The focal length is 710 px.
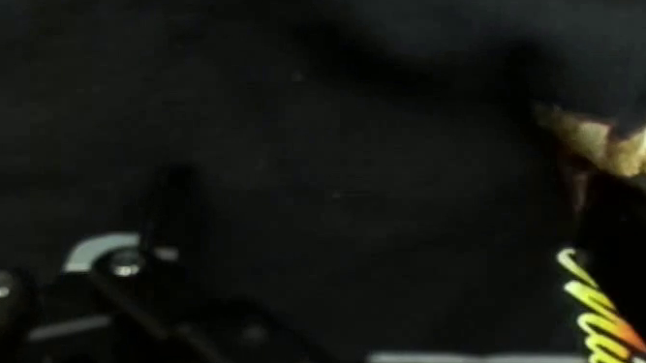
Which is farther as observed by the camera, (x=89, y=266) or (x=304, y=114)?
(x=304, y=114)

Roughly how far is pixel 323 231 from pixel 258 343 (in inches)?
2.42

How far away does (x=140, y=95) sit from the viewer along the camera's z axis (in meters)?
0.143

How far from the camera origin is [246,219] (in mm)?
148

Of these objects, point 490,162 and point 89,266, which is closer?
point 89,266

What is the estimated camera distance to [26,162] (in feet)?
0.462

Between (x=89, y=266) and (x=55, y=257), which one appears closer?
(x=89, y=266)

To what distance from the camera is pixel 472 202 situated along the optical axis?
0.153 m

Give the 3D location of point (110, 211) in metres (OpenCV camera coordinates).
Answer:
(-0.045, 0.006, 0.148)

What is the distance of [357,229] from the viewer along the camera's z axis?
0.151 metres

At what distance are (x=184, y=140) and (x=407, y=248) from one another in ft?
0.171

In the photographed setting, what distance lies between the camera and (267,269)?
150mm

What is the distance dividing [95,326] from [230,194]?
0.046 metres

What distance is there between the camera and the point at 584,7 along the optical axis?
5.34 inches

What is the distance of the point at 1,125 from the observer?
0.138 metres

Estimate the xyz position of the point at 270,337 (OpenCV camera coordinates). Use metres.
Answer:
(-0.007, 0.020, 0.091)

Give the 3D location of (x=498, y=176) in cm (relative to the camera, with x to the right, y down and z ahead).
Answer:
(3.6, -0.1, 15.3)

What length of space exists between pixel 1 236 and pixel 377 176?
0.257ft

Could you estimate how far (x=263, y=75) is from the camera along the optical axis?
0.145m

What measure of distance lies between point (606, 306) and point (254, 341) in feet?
0.310

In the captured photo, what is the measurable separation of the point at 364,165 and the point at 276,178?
18 millimetres
